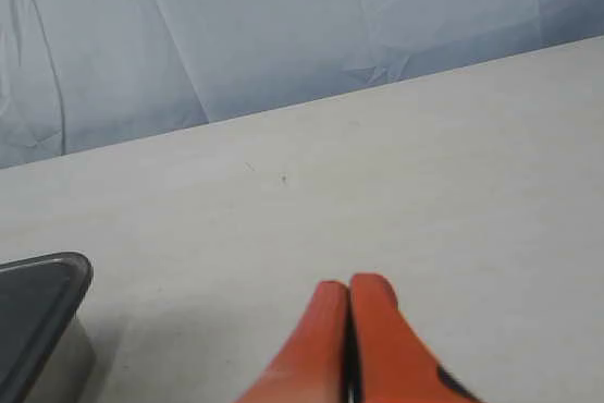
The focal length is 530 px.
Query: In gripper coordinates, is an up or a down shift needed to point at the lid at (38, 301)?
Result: Down
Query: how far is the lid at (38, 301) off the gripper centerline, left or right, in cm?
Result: Left 18.2 centimeters
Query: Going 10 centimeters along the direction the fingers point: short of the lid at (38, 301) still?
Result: Yes
